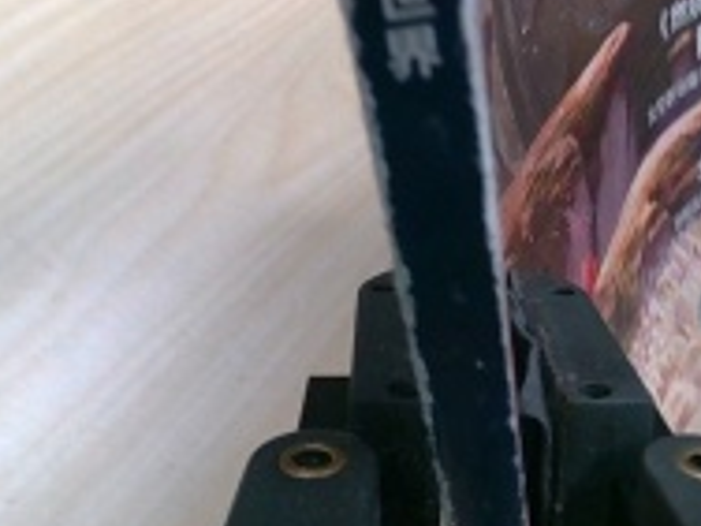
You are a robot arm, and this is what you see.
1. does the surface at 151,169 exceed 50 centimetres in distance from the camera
Nope.
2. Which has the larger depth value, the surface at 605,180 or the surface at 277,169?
The surface at 277,169, by depth.
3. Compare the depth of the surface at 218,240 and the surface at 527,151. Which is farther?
I think the surface at 218,240.
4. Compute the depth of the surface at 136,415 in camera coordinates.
Estimated at 22.8 centimetres.
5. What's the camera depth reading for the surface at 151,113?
That's 30.5 centimetres.
